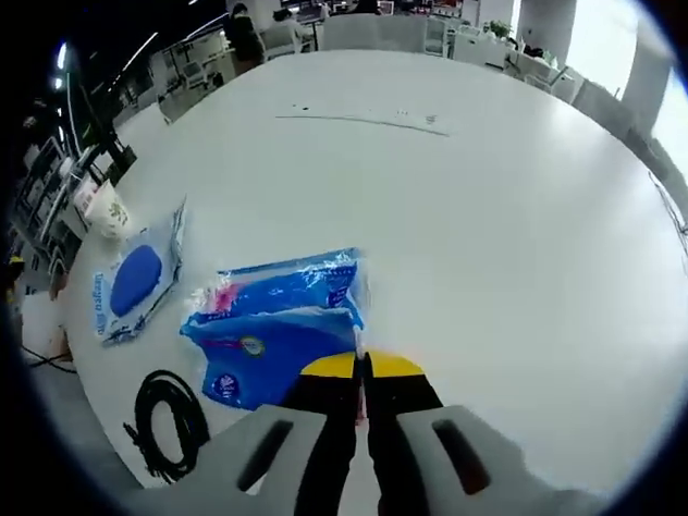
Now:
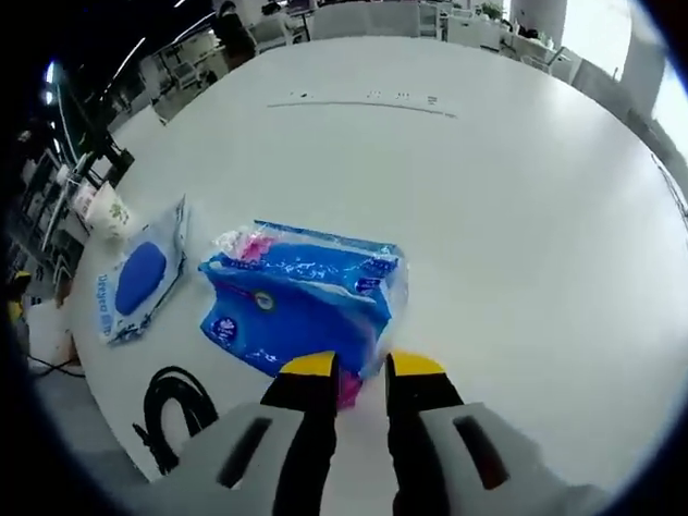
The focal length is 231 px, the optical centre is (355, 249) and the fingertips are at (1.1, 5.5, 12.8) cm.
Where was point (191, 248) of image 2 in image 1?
[187, 254]
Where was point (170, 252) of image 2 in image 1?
[166, 257]
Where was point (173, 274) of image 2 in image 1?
[168, 280]
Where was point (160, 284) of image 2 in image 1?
[155, 288]
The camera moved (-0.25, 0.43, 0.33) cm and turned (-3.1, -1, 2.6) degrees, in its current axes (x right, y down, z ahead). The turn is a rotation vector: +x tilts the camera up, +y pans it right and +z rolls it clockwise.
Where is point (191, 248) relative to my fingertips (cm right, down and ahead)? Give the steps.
In image 1: (187, 254)
Lens distortion: too large to triangulate
Depth ≈ 19.1 cm
Right of the camera ≈ -16.6 cm
Down from the camera ≈ -0.1 cm
Offset = (right, down, depth) - fingertips = (-16.6, -0.1, 19.1) - (1.1, 5.5, 12.8) = (-17.7, -5.6, 6.3) cm
Would closing now pinch that exact spot? no
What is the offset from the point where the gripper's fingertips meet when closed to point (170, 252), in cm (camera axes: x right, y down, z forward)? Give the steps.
In image 1: (166, 257)
Lens distortion: too large to triangulate
Depth ≈ 18.1 cm
Right of the camera ≈ -19.0 cm
Down from the camera ≈ 0.2 cm
Offset = (right, down, depth) - fingertips = (-19.0, 0.2, 18.1) - (1.1, 5.5, 12.8) = (-20.1, -5.3, 5.3) cm
Would closing now pinch that exact spot? no
